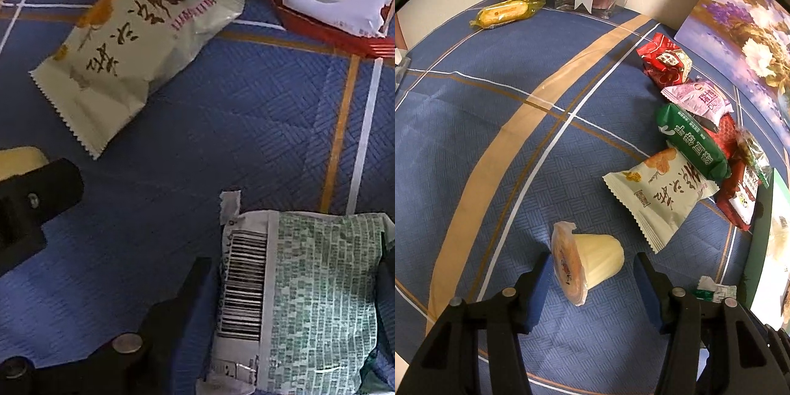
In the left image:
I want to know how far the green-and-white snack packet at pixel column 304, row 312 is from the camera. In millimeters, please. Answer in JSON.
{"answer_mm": 109}
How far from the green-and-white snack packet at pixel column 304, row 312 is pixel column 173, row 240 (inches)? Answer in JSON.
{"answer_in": 2.5}
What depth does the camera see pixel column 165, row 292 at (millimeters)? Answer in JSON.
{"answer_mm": 154}
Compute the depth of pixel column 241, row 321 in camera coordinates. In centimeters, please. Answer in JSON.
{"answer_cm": 11.3}
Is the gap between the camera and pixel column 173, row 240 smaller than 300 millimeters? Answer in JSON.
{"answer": true}
